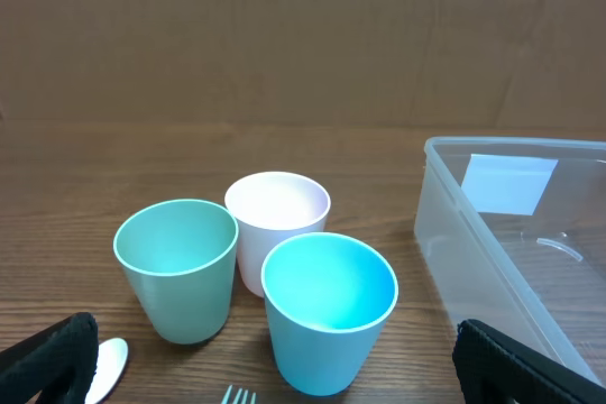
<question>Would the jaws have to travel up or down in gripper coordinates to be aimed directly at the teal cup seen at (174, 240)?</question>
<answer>down</answer>
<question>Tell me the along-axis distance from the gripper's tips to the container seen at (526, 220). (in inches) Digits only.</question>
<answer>9.9</answer>
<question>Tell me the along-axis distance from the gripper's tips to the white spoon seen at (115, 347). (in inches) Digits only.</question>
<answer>4.4</answer>
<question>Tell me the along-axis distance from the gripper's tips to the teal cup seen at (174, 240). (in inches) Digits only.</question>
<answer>6.5</answer>
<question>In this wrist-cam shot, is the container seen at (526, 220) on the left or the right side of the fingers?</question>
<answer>right</answer>
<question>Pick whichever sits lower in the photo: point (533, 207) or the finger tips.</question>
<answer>The finger tips</answer>
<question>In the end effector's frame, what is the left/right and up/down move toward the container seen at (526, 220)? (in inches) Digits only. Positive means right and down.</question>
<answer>9.9, 4.1</answer>
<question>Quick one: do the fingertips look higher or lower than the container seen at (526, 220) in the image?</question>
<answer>Lower</answer>
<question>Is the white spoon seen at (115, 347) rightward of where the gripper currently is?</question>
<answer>No</answer>
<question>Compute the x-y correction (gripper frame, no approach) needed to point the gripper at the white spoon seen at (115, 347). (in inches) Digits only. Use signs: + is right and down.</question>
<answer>-4.5, 5.1</answer>
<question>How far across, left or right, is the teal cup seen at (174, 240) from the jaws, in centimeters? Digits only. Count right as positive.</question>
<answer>-7.9</answer>
